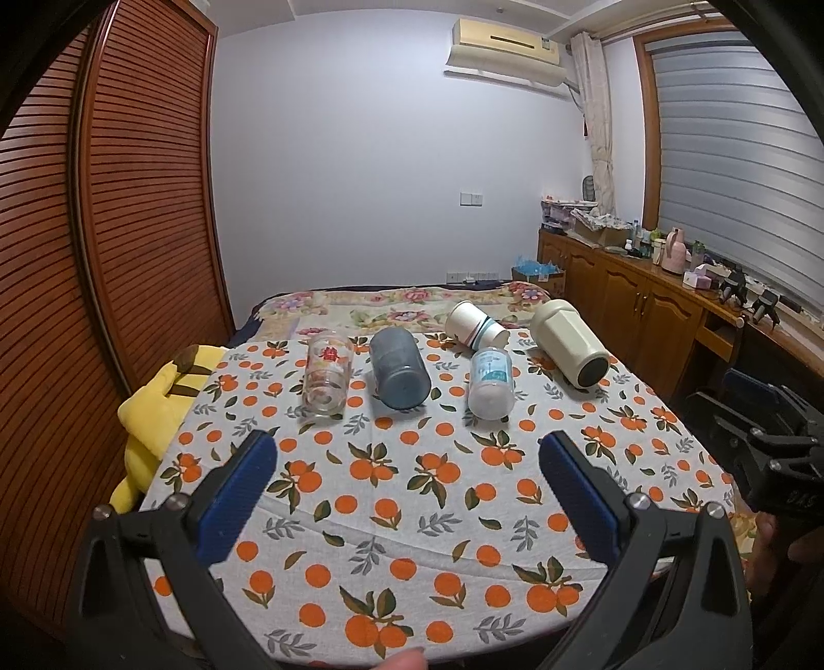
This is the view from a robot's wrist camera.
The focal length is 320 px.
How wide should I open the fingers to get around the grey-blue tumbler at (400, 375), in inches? 2.5 in.
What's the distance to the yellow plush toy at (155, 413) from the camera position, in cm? 43.0 cm.
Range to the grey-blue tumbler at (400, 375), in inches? 14.1 in.
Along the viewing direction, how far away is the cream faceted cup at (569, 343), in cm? 40.9 cm.
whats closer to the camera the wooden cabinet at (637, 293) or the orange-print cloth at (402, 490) The orange-print cloth.
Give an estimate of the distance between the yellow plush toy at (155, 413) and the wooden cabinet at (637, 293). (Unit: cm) 193.5 cm.
